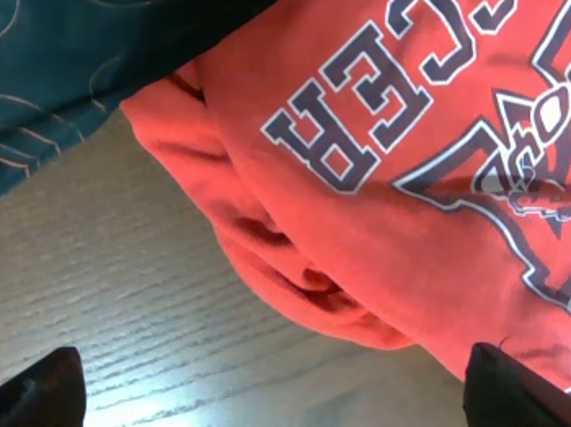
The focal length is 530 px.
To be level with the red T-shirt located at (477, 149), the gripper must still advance 16.5cm.
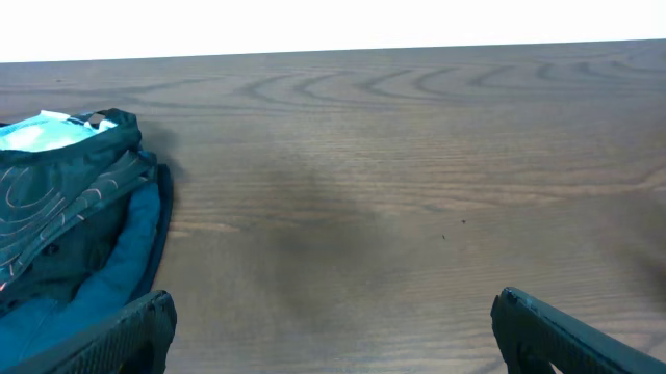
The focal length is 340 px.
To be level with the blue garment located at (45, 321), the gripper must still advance 14.0cm.
